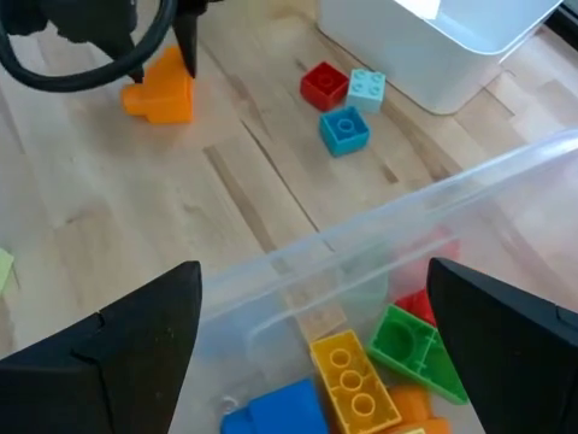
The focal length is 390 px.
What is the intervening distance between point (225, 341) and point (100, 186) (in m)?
0.163

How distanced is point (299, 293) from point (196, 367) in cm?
8.6

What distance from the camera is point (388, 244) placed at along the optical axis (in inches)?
12.19

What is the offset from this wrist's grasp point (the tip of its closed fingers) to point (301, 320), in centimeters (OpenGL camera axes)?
(-0.1, -5.5, -17.1)

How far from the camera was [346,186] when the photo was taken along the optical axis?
1.084 feet

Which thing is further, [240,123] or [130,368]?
[240,123]

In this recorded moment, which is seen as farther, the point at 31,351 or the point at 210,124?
the point at 210,124

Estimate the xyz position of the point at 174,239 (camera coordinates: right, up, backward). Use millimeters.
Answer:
(-89, -17, -302)

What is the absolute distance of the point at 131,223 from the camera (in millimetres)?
306

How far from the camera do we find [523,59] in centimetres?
41.1

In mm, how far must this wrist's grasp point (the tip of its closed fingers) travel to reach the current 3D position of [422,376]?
162

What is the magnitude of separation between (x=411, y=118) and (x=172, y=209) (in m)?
0.230

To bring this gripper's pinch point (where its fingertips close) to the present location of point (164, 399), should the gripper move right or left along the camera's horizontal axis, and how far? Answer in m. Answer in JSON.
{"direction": "left", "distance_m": 0.036}

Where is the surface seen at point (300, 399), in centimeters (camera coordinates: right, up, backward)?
(0.6, -10.4, -22.4)

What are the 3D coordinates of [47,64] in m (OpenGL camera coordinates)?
(-0.232, 0.146, -0.372)

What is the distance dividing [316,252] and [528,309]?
23.1 cm

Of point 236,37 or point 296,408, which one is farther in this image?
point 236,37

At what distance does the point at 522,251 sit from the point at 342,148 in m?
0.166

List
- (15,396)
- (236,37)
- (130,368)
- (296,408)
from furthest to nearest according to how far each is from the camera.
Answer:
(236,37)
(296,408)
(130,368)
(15,396)

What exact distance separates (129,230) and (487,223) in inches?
11.31

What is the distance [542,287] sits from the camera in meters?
0.301

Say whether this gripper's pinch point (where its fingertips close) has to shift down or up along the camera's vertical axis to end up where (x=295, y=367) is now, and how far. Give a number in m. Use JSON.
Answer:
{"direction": "down", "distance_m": 0.083}

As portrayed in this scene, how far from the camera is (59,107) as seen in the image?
35.1cm

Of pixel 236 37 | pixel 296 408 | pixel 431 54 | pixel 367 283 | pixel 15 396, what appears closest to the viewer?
pixel 15 396

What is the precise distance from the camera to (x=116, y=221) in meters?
0.306

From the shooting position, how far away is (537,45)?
42.3 centimetres

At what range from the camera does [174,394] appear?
8.6 cm
